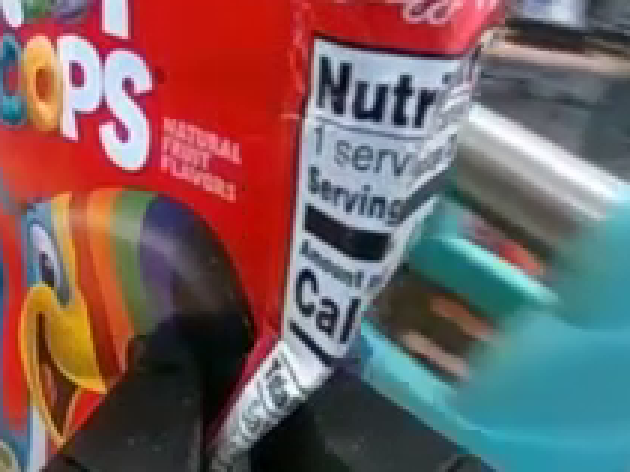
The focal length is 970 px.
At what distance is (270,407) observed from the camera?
90 millimetres

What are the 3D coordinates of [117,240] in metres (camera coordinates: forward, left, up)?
(0.104, 0.022, -0.001)

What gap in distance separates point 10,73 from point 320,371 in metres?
0.053

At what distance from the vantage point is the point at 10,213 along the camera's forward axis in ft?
0.384

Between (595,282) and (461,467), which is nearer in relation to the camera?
(461,467)

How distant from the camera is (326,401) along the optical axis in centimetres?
8.8

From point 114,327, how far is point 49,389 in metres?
0.018

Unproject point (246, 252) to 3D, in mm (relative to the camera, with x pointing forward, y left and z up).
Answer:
(92, 7, -2)

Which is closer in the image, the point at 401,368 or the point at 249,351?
the point at 249,351

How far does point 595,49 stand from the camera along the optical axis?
9.211ft

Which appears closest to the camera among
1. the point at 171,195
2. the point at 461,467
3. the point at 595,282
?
the point at 461,467

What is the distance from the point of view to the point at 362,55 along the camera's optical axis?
0.080 meters

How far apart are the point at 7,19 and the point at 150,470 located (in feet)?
0.205

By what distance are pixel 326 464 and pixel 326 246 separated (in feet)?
0.063

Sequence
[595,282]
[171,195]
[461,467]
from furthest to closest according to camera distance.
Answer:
[595,282], [171,195], [461,467]

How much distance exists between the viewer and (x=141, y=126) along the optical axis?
9.8 centimetres

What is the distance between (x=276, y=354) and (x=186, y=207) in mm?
17

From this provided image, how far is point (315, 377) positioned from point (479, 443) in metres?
0.136

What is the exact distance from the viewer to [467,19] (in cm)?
7.7

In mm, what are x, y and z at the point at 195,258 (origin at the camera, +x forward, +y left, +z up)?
(97, 12, -2)

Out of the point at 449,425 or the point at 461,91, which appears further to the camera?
the point at 449,425

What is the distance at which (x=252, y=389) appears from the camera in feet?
0.301

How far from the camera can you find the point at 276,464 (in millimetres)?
91
